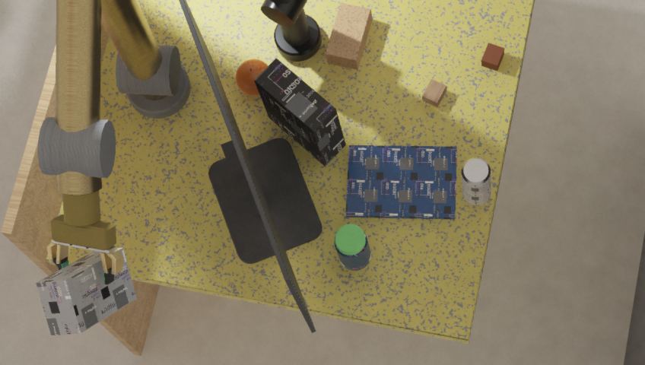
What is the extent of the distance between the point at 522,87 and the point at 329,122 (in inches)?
46.12

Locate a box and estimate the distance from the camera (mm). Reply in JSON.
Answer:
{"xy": [84, 294], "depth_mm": 2484}

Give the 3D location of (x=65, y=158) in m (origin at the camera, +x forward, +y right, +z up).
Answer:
(2.420, -0.417, 0.039)

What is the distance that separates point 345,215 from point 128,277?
46.2 centimetres

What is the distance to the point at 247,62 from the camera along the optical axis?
2903 millimetres

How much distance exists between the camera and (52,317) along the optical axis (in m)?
2.486

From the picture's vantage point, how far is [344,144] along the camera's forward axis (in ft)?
9.454

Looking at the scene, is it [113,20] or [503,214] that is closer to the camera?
[113,20]

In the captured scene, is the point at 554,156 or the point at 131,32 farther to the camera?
the point at 554,156

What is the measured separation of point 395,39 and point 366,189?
321mm

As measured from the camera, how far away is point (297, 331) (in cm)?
364.7

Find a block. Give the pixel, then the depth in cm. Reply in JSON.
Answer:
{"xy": [434, 93], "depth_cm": 288.1}

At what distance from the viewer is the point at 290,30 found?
2.864 m

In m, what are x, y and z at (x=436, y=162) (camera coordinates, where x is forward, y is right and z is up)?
(2.847, 0.218, 0.038)

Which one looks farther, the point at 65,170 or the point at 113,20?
the point at 113,20

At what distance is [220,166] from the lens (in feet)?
9.499

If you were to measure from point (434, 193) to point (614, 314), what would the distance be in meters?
0.939

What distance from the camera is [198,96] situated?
2.959 m

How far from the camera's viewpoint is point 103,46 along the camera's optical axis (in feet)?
9.829
